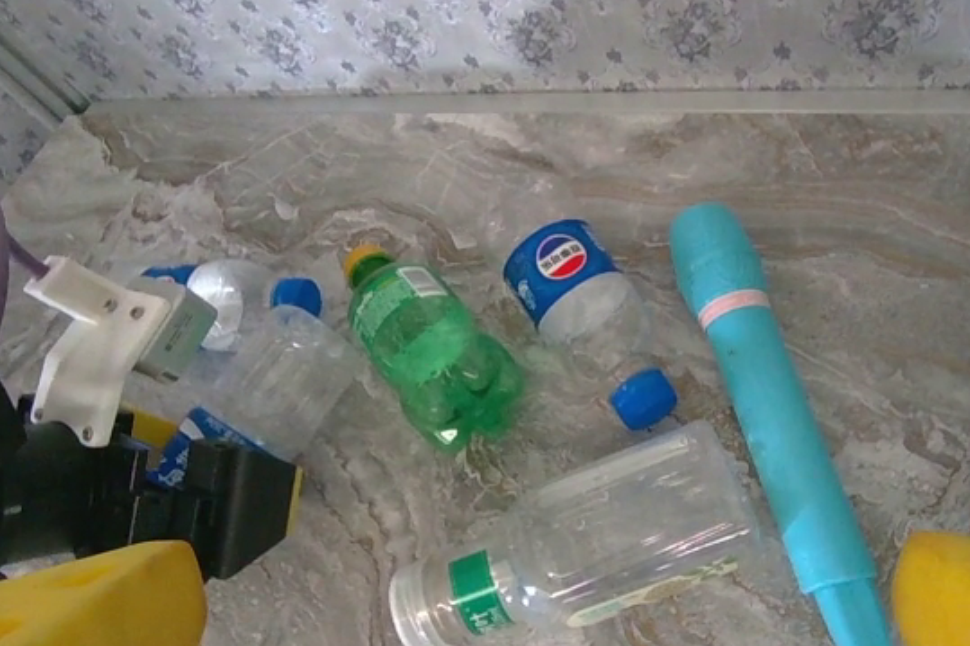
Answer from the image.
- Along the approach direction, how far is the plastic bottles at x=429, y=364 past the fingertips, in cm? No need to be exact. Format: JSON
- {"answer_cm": 24}
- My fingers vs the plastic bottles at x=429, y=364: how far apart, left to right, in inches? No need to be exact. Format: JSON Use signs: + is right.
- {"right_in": -2}
